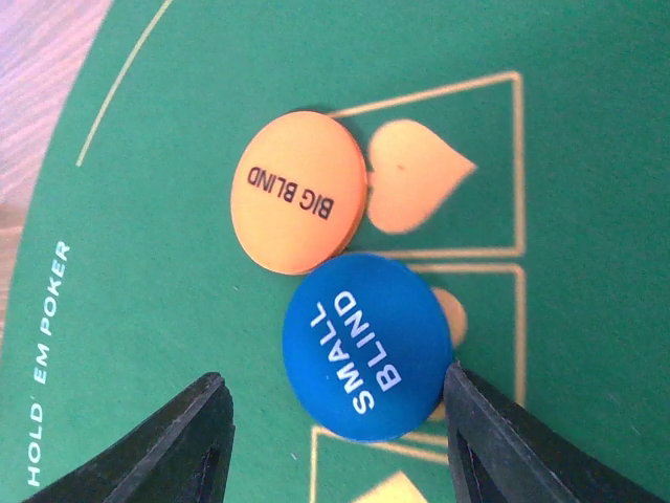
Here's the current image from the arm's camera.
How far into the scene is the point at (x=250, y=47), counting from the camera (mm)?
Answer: Somewhere near 142 mm.
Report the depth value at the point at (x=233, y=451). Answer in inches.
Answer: The camera is 5.2 in from the point at (x=233, y=451).
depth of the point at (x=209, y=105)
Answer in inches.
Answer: It's 5.9 in away.
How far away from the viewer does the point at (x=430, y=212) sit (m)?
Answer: Somewhere near 0.103 m.
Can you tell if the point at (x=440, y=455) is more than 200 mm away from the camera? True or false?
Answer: false
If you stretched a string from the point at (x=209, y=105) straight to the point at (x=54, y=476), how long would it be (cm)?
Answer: The distance is about 18.2 cm.
